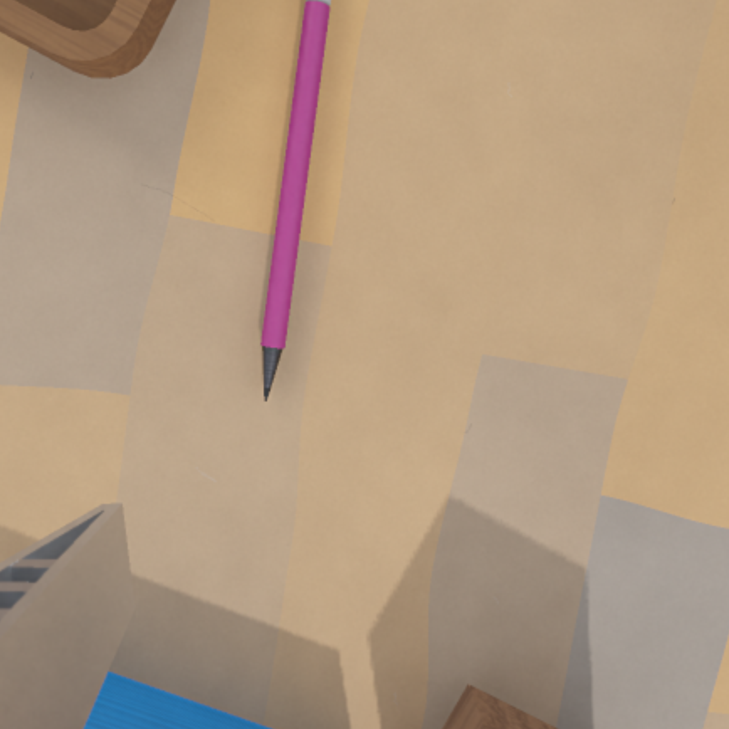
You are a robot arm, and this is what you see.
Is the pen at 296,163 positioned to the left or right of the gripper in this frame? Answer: left
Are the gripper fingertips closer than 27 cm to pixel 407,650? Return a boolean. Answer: true
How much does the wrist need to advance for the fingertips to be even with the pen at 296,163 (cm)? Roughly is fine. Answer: 13 cm
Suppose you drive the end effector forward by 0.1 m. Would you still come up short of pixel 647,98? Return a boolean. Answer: true
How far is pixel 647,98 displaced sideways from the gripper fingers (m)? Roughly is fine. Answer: right 0.07 m
